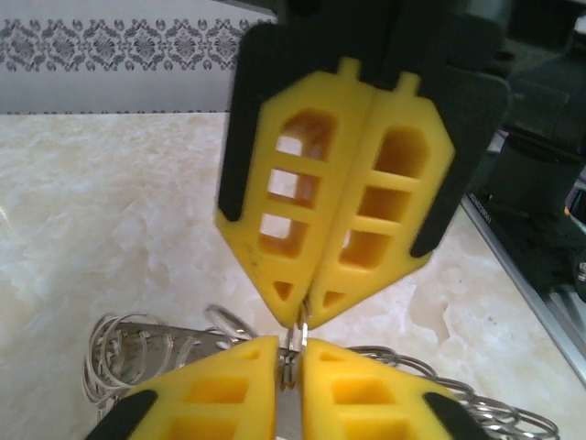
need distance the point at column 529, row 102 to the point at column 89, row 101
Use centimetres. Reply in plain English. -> That's roughly 60.2cm.
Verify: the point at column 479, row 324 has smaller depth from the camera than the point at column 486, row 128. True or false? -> False
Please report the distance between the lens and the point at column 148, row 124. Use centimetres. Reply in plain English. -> Roughly 48.6cm.
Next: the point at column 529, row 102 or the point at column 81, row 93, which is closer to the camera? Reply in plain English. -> The point at column 529, row 102 is closer.
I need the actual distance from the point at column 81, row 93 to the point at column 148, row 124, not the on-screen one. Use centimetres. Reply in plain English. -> Approximately 18.2cm.
